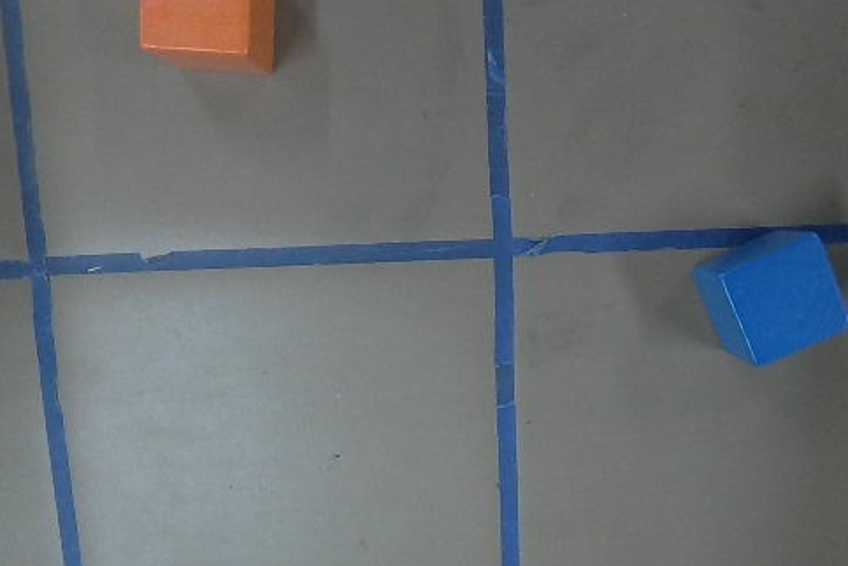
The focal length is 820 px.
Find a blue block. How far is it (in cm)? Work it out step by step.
Position in the image: (773, 296)
Edge pixels: (714, 321), (832, 272)
Size in the image = sqrt((832 - 714)**2 + (321 - 272)**2) = 128 px
Actual size ~ 5.9 cm
Depth = focal length * actual size / size in the image = 820 * 5.9 / 128 = 37.8 cm
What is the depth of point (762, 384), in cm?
43.9
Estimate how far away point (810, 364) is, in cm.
43.6
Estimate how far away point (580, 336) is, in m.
0.43
